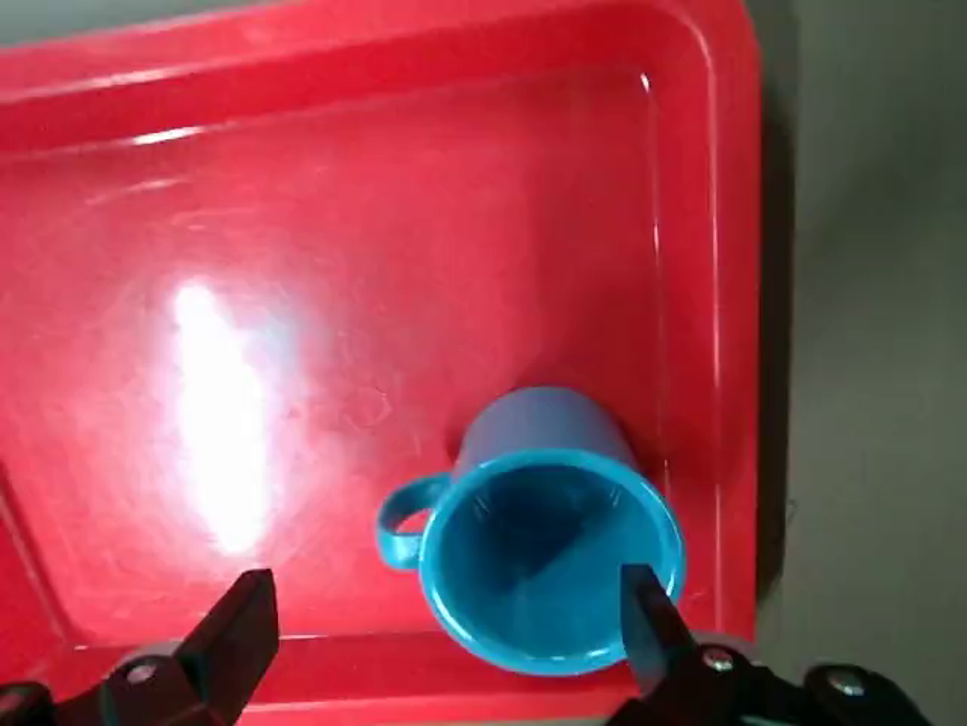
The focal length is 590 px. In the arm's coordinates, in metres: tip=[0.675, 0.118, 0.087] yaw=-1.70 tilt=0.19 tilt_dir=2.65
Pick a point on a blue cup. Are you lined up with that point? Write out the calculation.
Blue cup: pixel (543, 552)
Going straight down, the gripper lands at: (463, 518)
Error right in the picture ~ 0.026 m
Error up in the picture ~ -0.037 m
Picture right, in the arm's axes = (cos(yaw), sin(yaw)) = (cos(-1.70), sin(-1.70)) = (-0.129, -0.992)
Picture up, in the arm's axes = (-sin(yaw), cos(yaw)) = (0.992, -0.129)
Move = error right * picture right + error up * picture up = 0.026 * (-0.129, -0.992) + (-0.037) * (0.992, -0.129) = (-0.040, -0.021) m
Target = tip + move = (0.675, 0.118) + (-0.040, -0.021) = (0.635, 0.097) m
Distance to move = sqrt((-0.040)**2 + (-0.021)**2) = 0.045 m
Lined up (within 0.02 m)? 0.045 >= 0.02, so no
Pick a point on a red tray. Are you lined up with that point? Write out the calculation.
Red tray: pixel (302, 274)
Going straight down, the gripper lands at: (463, 518)
Error right in the picture ~ -0.064 m
Error up in the picture ~ 0.068 m
Picture right, in the arm's axes = (cos(yaw), sin(yaw)) = (cos(-1.70), sin(-1.70)) = (-0.129, -0.992)
Picture up, in the arm's axes = (-sin(yaw), cos(yaw)) = (0.992, -0.129)
Move = error right * picture right + error up * picture up = -0.064 * (-0.129, -0.992) + 0.068 * (0.992, -0.129) = (0.076, 0.055) m
Target = tip + move = (0.675, 0.118) + (0.076, 0.055) = (0.751, 0.173) m
Distance to move = sqrt(0.076**2 + 0.055**2) = 0.094 m
Lined up (within 0.02 m)? 0.094 >= 0.02, so no
